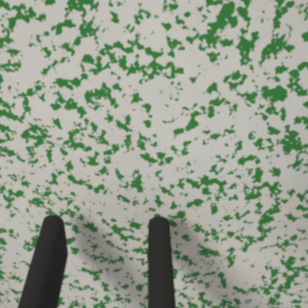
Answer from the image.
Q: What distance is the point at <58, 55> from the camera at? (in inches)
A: 4.1 inches
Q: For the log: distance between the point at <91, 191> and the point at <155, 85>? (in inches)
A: 1.6 inches
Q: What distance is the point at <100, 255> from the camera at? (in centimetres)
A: 14.4 centimetres
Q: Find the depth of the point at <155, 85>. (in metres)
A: 0.109 metres
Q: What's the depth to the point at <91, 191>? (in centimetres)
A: 12.9 centimetres
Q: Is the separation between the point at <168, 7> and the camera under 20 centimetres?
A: yes
